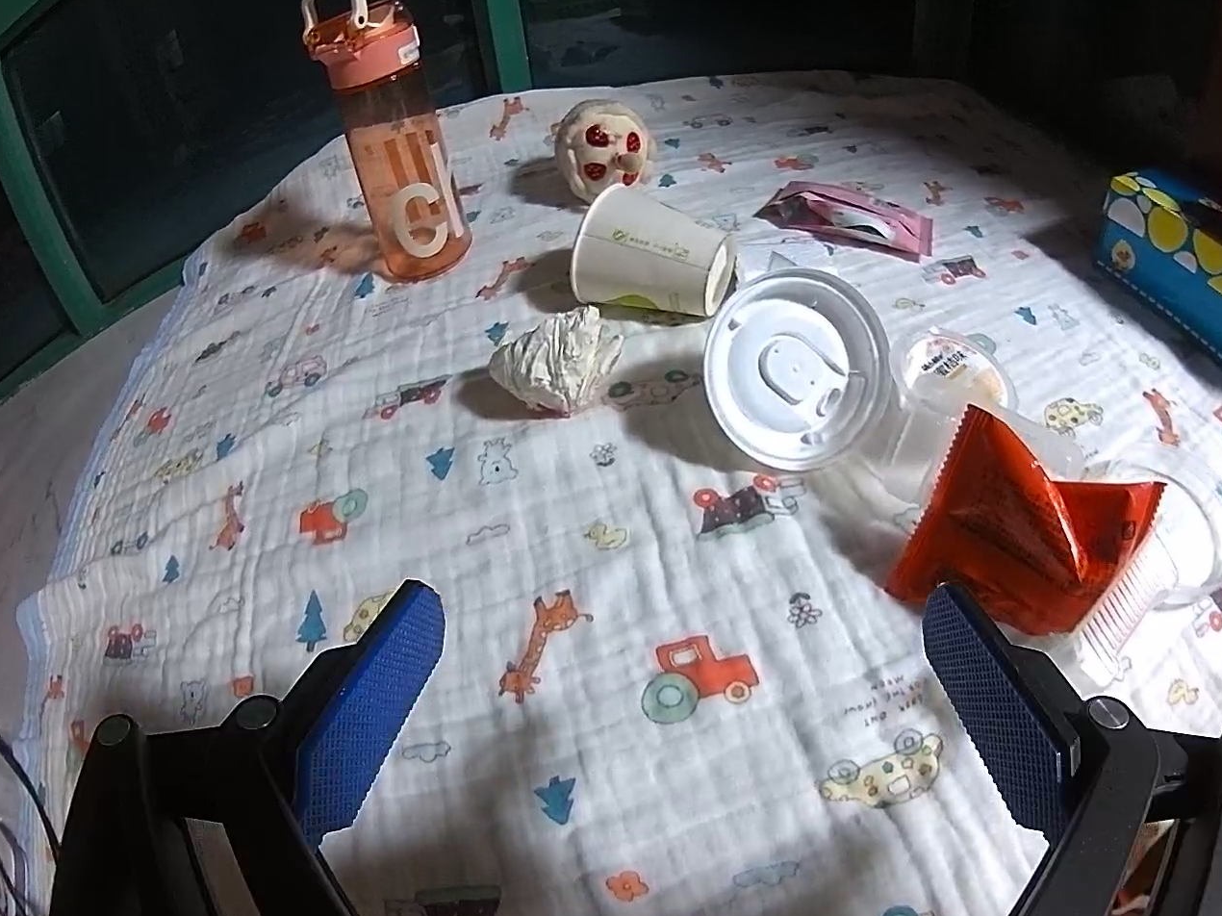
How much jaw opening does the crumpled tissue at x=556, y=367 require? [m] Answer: Close to 0.065 metres.
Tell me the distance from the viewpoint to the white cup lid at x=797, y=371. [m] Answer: About 0.282 metres from the camera.
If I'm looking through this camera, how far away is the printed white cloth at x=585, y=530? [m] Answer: Looks like 0.263 metres.
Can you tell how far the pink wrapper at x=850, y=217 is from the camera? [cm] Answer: That's 39.7 centimetres.
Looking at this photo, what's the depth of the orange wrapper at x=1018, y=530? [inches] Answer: It's roughly 7.6 inches from the lens.
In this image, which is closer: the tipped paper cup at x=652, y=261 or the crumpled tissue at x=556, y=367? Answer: The crumpled tissue, by the look of it.
